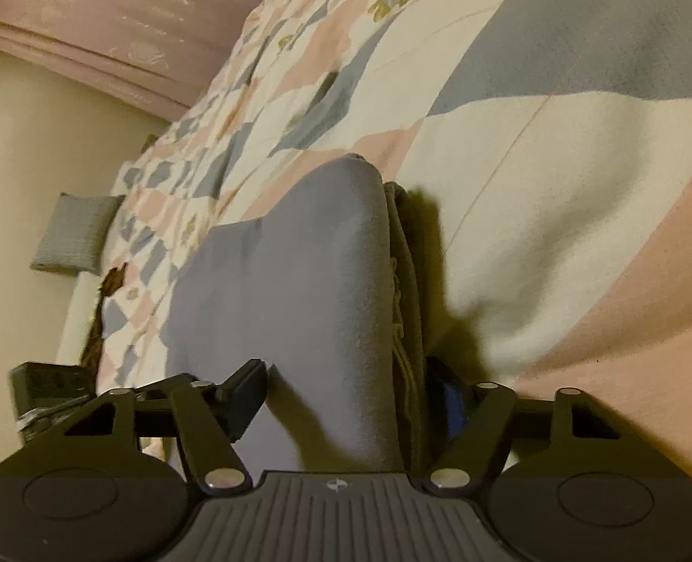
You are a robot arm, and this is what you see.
Q1. From where this photo was taken, how far away is the mauve curtain located at (x=103, y=14), in mm?
A1. roughly 1364 millimetres

Q2. Pick the farther one: the spot at (x=328, y=381) or the spot at (x=69, y=332).
A2. the spot at (x=69, y=332)

Q3. In terms of depth, which comes first from the camera: the small grey cushion located at (x=73, y=233) or the spot at (x=170, y=165)?
A3. the spot at (x=170, y=165)

Q4. What is the true 3D distance from the spot at (x=170, y=198) to the small grey cushion located at (x=73, y=233), in mm?
A4. roughly 880 millimetres

